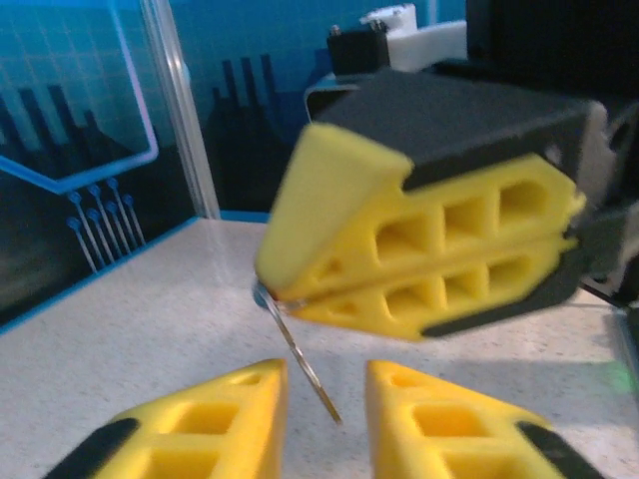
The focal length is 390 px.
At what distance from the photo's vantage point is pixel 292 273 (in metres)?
0.077

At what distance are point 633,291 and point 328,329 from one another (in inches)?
13.76

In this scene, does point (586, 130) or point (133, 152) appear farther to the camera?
point (133, 152)

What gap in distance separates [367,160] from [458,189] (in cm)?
1.7

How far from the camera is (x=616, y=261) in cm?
8.5

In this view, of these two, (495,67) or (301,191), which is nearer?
(301,191)

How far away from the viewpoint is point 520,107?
0.068 meters

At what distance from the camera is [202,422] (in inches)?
2.84

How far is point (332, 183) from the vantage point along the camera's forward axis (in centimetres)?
7.5

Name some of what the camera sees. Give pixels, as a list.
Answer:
- slim metal key [305,370]

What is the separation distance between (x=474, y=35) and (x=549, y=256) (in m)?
0.070

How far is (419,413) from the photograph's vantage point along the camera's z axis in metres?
0.069

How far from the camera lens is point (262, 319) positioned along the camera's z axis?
1.558 ft

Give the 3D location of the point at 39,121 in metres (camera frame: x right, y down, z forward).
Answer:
(-0.424, -0.178, 0.581)

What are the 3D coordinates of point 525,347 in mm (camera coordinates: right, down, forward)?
(203, 107, 379)

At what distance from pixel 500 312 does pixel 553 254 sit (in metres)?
0.018

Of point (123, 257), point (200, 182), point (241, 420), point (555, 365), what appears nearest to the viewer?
point (241, 420)

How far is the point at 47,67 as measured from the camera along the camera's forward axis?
585 millimetres
